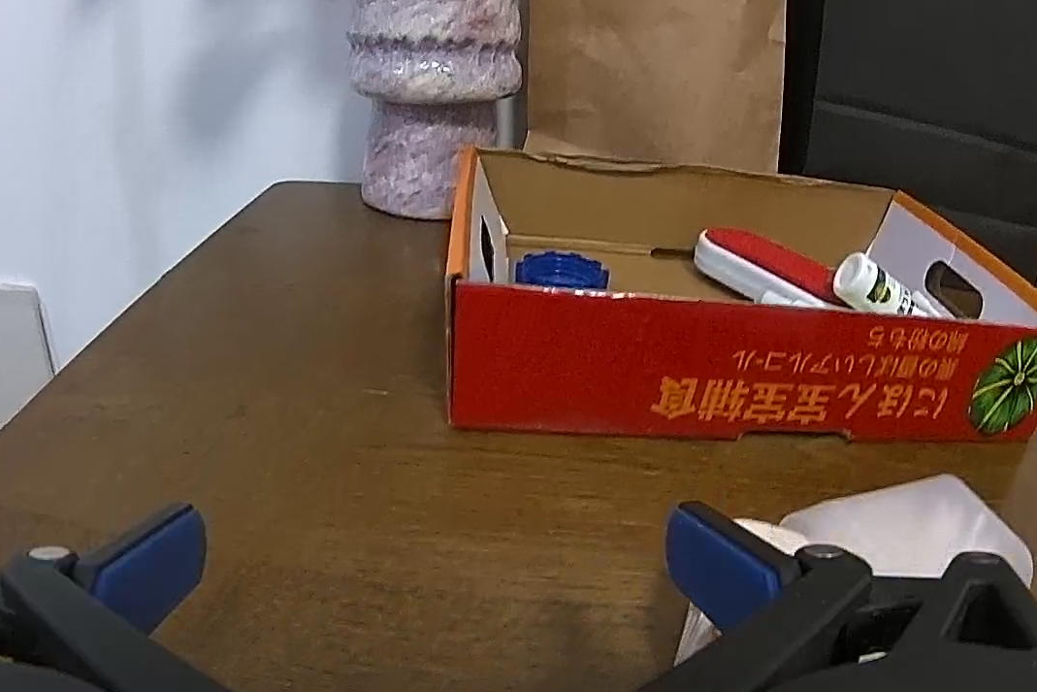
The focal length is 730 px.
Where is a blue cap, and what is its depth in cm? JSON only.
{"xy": [561, 268], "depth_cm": 42.1}
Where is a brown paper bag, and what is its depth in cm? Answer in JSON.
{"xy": [656, 23], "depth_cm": 49.4}
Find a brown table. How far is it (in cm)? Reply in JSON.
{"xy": [287, 363], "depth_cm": 35.8}
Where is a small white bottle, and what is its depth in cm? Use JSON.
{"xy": [874, 282], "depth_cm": 34.7}
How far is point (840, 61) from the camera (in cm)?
43.7
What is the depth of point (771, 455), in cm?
29.4
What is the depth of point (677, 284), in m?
0.453
